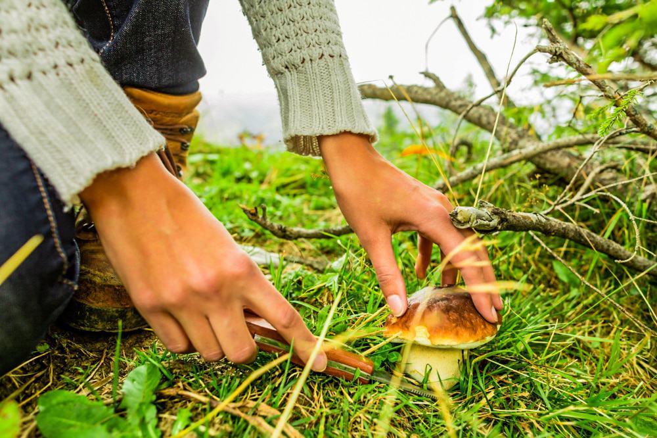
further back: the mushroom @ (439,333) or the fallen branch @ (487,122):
The fallen branch.
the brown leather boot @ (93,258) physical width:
87 millimetres.
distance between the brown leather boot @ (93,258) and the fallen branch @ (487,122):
514 millimetres.
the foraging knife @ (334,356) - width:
19 millimetres.
